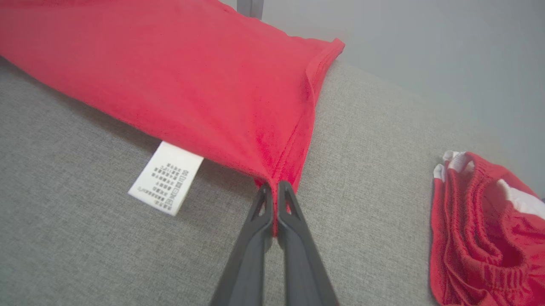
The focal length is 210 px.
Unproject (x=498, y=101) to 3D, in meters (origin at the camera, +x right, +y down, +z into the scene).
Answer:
(0.526, -0.118, 0.463)

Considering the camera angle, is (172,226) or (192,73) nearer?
(172,226)

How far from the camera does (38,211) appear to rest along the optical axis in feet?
0.400

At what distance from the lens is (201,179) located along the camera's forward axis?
0.491 ft

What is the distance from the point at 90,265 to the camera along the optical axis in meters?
0.115

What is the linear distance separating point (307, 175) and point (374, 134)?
97 millimetres

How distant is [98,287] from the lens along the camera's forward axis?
0.363 ft

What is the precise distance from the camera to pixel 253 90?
177 mm

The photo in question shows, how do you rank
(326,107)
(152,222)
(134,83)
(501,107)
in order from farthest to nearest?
(501,107)
(326,107)
(134,83)
(152,222)

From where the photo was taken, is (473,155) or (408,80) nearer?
(473,155)

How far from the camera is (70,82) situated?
14.7 cm

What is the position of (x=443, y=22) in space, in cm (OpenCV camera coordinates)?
(34.7, -26.2, 40.6)

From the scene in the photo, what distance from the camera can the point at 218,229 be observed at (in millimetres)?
136

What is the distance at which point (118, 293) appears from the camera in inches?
4.36

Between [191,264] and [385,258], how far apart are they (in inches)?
5.17

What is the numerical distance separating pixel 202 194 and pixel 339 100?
17.8 cm

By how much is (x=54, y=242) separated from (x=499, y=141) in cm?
45.6

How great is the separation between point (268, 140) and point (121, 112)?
0.100 metres

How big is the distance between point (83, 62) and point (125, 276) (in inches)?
6.37

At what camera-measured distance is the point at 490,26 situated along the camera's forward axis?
38.0 cm

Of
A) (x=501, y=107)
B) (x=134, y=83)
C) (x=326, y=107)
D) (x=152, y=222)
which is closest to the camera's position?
(x=152, y=222)

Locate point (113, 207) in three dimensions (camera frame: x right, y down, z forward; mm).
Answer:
(-99, 35, 130)

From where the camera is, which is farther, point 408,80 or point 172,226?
point 408,80
